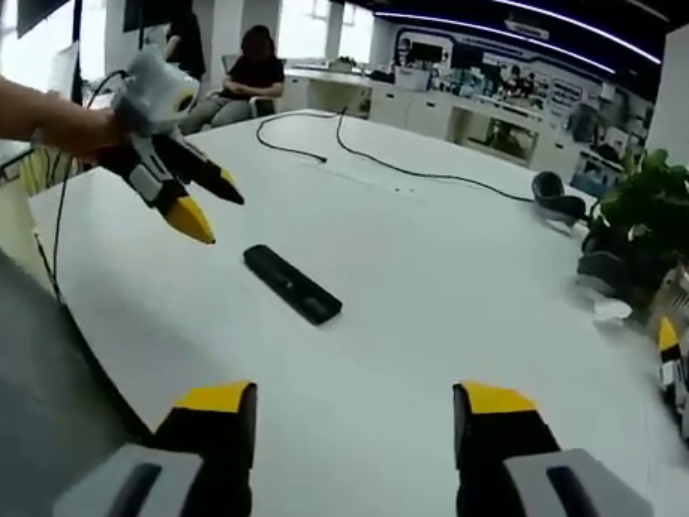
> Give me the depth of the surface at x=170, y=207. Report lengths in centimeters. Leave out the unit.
23.7
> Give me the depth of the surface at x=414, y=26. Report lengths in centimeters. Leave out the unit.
530.0
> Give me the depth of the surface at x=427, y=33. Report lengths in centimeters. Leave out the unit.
527.5
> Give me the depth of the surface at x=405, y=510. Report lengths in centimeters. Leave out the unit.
18.1
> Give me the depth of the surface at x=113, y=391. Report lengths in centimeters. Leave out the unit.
22.5
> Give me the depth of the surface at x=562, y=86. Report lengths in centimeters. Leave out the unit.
445.8
